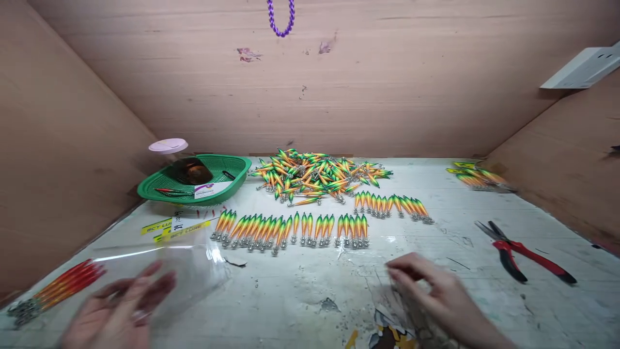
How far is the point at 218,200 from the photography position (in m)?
0.433

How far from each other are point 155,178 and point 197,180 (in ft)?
0.355

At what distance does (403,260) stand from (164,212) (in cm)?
60.7

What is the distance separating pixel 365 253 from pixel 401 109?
504mm

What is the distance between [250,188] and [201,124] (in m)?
0.317

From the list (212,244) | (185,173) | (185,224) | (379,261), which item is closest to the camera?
(379,261)

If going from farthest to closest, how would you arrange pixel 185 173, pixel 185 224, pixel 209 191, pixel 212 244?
pixel 185 173, pixel 209 191, pixel 185 224, pixel 212 244

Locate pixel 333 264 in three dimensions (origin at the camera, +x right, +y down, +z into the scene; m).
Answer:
(0.061, 0.250, 0.320)

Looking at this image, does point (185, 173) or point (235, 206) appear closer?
point (235, 206)

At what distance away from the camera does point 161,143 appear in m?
0.421

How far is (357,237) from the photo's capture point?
14.37 inches

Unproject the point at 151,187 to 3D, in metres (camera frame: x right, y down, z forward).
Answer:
(-0.462, 0.050, 0.456)

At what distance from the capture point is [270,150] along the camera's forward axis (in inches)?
21.56

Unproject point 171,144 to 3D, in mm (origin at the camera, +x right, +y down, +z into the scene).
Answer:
(-365, -112, 415)

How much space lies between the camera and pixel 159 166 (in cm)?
52.2

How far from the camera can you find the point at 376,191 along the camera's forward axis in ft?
1.630

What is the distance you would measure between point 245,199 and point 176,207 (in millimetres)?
203

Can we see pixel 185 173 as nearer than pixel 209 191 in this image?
No

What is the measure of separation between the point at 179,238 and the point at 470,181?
3.068ft

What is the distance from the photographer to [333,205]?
0.451m

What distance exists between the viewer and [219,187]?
1.623 ft

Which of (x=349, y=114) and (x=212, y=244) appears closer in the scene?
(x=212, y=244)

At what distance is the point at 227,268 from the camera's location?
320mm
